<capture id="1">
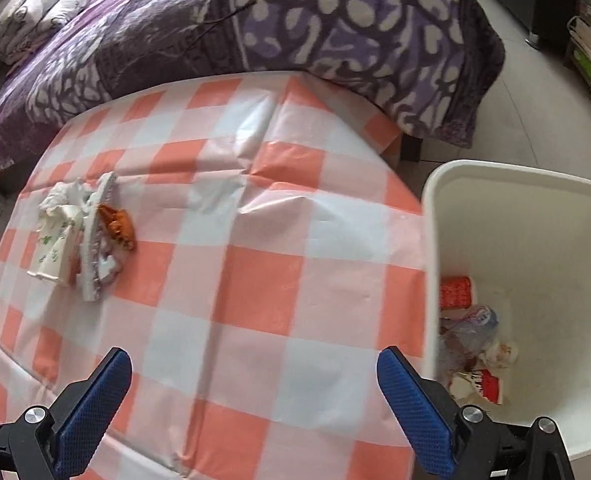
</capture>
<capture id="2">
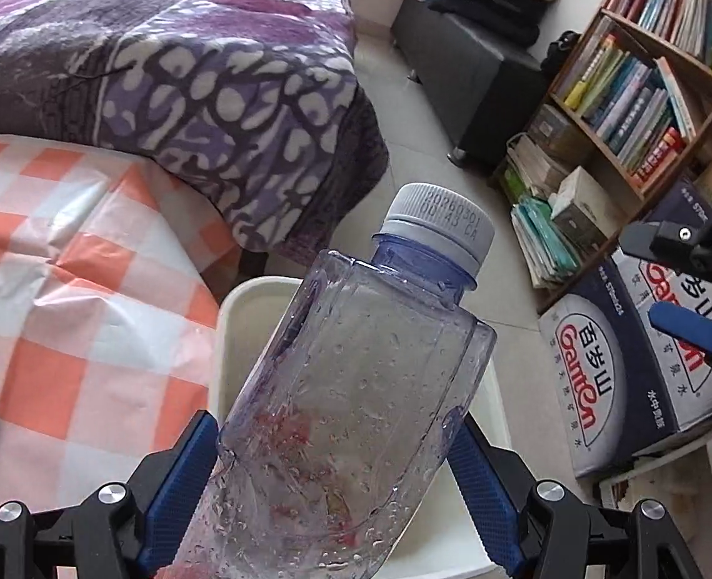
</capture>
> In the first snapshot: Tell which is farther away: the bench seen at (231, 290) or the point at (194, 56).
The point at (194, 56) sits farther back.
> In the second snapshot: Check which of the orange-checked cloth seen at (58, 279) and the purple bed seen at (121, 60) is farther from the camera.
the purple bed
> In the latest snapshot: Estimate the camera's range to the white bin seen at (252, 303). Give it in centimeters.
27.8 cm or so.
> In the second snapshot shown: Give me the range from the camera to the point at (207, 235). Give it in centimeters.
It's roughly 43.5 cm from the lens.
